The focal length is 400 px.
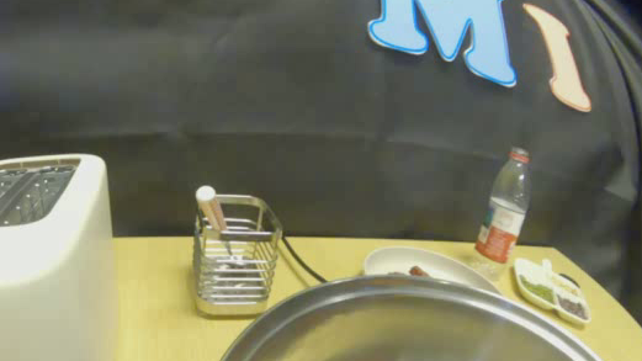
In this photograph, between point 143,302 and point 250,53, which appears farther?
point 250,53

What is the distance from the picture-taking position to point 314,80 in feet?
1.919

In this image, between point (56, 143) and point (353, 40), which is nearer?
point (56, 143)

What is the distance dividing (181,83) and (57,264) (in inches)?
16.16

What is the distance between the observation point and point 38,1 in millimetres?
370

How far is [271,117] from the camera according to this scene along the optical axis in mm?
566

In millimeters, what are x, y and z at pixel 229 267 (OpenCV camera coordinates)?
(-97, 107, 405)

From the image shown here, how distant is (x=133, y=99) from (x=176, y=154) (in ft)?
0.343

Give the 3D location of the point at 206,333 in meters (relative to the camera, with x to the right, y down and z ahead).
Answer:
(-0.106, 0.167, 0.342)

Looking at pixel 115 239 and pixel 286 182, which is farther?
pixel 286 182

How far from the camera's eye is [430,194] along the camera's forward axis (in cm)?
73.1

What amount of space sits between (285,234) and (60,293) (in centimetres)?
49.3

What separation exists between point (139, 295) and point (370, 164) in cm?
43.4

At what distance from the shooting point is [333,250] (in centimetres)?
60.2

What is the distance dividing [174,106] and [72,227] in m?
0.370

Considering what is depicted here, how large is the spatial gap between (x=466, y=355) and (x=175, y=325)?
27.4cm

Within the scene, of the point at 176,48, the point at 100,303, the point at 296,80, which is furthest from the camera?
the point at 296,80

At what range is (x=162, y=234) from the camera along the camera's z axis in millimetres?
535

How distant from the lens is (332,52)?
58.9 cm

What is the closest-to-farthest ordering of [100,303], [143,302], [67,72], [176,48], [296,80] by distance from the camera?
[100,303]
[143,302]
[67,72]
[176,48]
[296,80]

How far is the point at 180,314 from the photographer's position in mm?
360

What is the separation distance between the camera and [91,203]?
20.1 cm

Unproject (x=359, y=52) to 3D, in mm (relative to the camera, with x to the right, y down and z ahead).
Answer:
(82, -232, 611)
